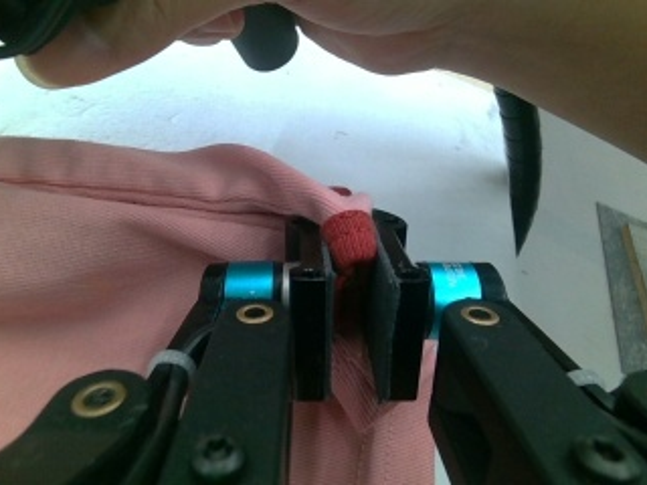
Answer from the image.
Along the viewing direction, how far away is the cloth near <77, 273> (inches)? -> 4.5 inches
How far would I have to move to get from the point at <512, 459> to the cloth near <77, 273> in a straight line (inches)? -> 4.3 inches
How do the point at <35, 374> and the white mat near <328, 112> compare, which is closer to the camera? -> the point at <35, 374>
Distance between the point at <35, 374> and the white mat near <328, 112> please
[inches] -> 7.3 inches
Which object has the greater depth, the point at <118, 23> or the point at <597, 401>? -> the point at <118, 23>
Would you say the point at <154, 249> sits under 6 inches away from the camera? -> yes
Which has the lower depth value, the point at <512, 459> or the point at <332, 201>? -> the point at <512, 459>
